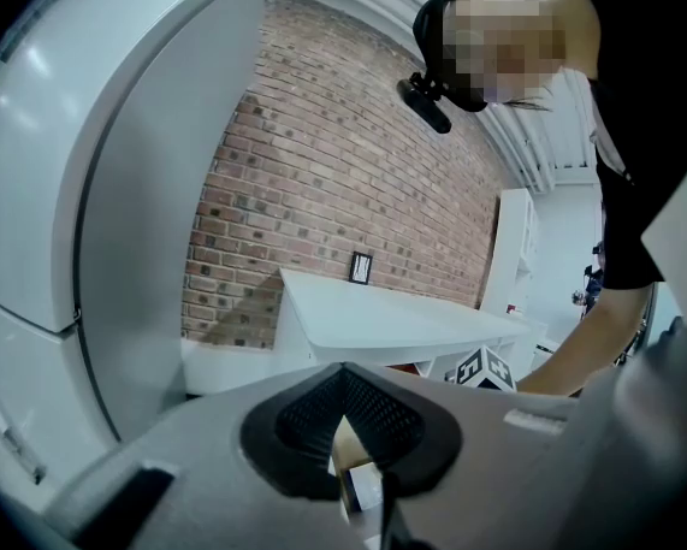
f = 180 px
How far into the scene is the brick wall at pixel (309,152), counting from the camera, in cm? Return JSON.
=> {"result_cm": 70.7}
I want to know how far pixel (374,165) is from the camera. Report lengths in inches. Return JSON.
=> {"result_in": 33.3}
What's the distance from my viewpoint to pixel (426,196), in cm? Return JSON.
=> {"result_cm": 102.9}
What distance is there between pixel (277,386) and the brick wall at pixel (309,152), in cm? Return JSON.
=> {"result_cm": 88.0}
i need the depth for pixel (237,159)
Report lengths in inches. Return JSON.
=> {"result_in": 23.4}
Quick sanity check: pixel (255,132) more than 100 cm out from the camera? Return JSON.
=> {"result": false}
